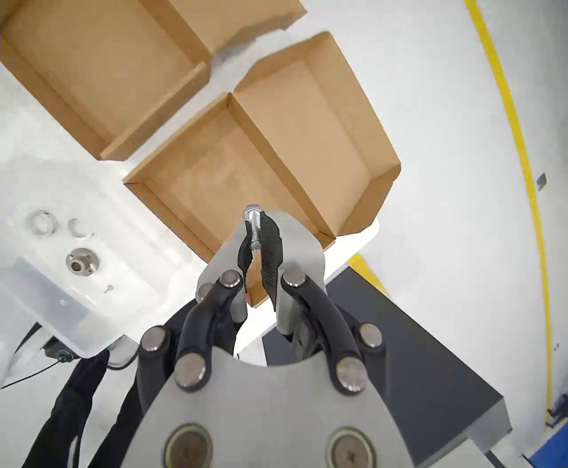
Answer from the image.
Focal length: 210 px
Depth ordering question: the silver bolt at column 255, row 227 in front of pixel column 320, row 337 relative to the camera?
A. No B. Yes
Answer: A. No
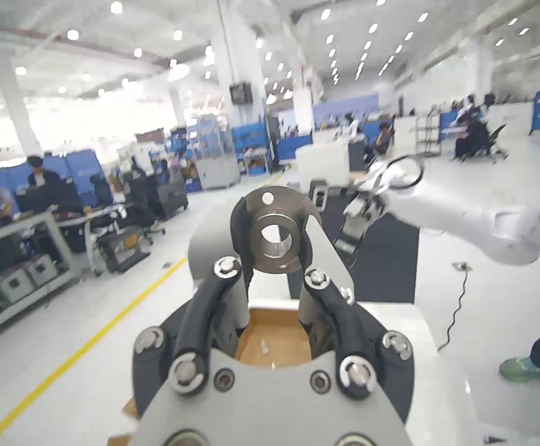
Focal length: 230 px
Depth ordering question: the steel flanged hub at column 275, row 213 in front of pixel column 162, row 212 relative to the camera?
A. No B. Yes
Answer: B. Yes
